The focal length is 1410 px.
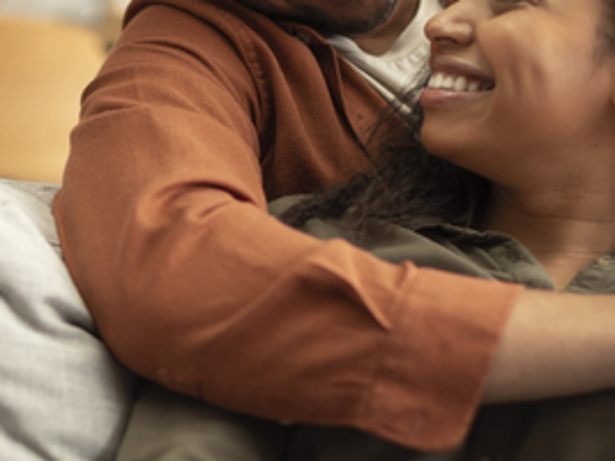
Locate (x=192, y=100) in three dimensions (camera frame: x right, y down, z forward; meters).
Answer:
(-0.09, -0.11, 1.15)

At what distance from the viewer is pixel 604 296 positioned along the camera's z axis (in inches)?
35.6

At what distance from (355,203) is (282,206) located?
8 centimetres

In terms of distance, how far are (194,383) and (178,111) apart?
0.84 feet

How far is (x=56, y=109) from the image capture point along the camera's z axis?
283 centimetres

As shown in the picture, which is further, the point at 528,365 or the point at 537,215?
the point at 537,215

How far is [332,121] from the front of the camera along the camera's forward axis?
4.35 feet

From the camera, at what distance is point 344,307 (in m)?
0.88

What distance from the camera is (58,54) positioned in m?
2.82

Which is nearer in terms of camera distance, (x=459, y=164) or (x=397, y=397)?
(x=397, y=397)

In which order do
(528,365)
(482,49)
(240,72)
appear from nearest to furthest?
(528,365)
(482,49)
(240,72)

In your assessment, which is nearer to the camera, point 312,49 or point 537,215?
point 537,215

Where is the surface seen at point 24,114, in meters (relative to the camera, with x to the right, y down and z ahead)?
(-0.58, -0.24, 2.82)

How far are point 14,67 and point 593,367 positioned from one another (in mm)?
2131

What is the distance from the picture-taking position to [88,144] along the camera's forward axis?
1.08m

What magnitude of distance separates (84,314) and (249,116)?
34 centimetres

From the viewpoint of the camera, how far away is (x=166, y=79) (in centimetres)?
116

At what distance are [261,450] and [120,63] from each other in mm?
403

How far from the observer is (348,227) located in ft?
3.58

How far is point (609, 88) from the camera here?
1.06 m

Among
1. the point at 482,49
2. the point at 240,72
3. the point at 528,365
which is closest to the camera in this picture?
the point at 528,365

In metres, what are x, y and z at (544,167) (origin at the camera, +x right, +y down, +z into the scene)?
(0.18, -0.05, 1.08)

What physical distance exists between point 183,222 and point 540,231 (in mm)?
309
